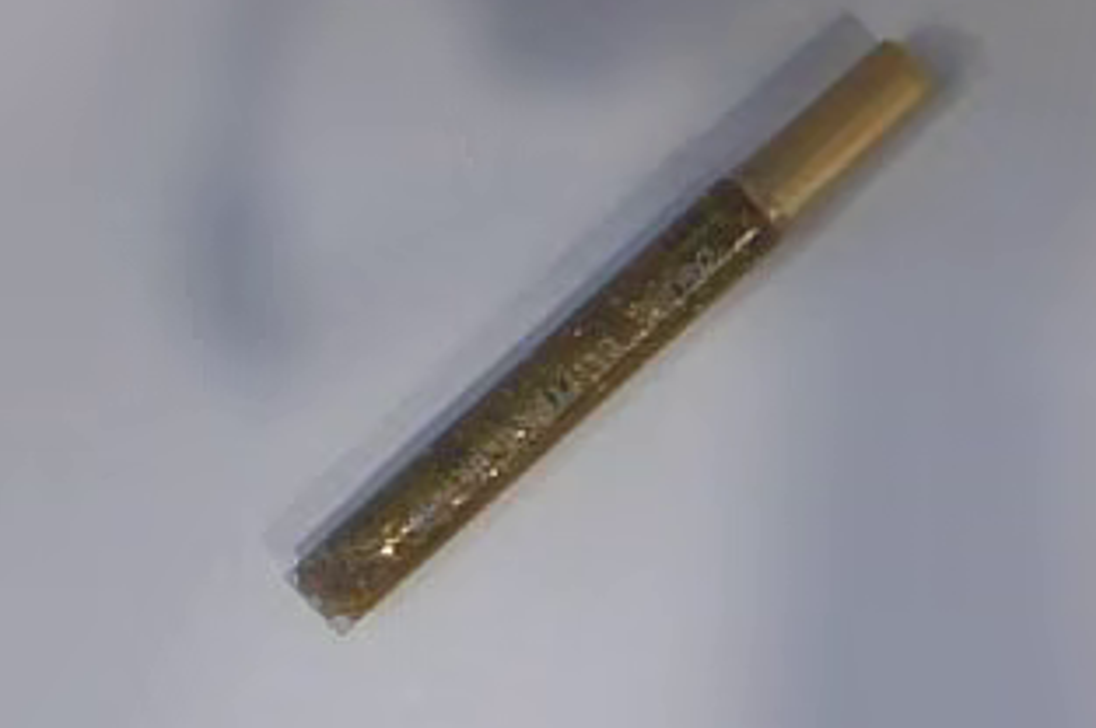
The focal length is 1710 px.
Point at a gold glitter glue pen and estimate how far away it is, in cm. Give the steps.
Pixel: (730, 229)
Edge pixels: (311, 601), (918, 62)
Span in the image = √((918 − 311)² + (601 − 62)²) = 812 px
Real span ≈ 13.1 cm
Depth = focal length × real span / span in the image = 1710 × 13.1 / 812 = 27.6 cm
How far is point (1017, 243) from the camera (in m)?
0.281
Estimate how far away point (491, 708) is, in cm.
30.1
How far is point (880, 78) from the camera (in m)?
0.269
